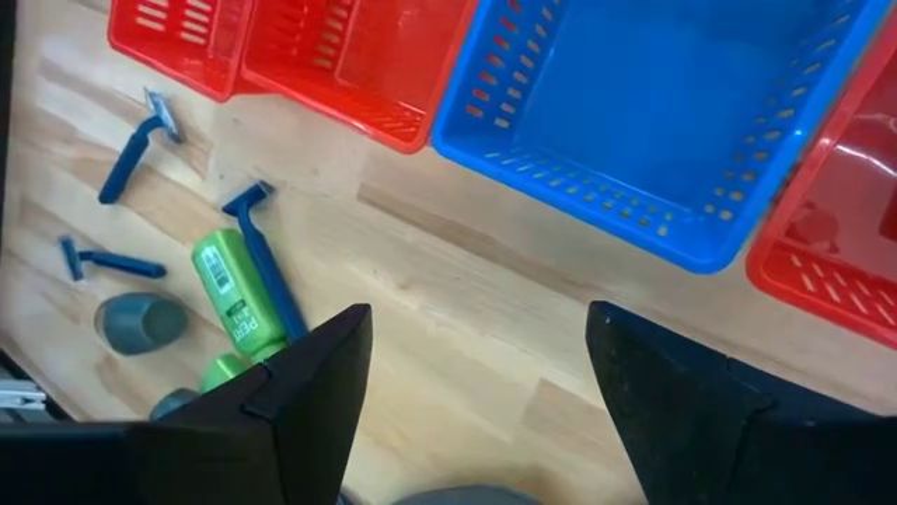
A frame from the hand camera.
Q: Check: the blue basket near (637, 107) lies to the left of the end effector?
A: no
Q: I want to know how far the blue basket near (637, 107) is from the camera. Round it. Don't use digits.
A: eight inches
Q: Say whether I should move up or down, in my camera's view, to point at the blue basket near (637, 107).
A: up
